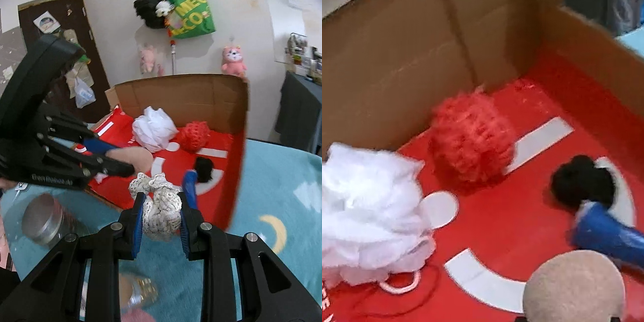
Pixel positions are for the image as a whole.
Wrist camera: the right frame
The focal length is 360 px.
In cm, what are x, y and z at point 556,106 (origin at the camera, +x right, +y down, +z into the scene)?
(5.9, -4.6, 29.3)

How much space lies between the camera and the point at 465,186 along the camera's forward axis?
0.880 feet

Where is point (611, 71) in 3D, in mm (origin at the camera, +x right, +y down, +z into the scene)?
(86, -66, 236)

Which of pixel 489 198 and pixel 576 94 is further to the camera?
pixel 576 94

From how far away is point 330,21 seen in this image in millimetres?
208

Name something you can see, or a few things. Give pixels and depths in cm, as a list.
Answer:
- blue tube (624, 243): 18.5 cm

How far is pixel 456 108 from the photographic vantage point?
25.2cm

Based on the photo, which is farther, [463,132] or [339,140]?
[339,140]

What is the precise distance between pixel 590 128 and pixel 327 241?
0.670ft

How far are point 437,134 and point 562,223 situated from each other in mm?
108

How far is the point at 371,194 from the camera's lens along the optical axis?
8.46 inches

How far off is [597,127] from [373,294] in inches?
8.19

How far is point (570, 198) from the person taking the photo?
0.720 ft

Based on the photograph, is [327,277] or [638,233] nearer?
[638,233]

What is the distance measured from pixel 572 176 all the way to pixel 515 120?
0.312 ft

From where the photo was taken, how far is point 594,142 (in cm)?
26.2

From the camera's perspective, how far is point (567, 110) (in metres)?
0.29

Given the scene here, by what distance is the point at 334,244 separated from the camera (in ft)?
0.66
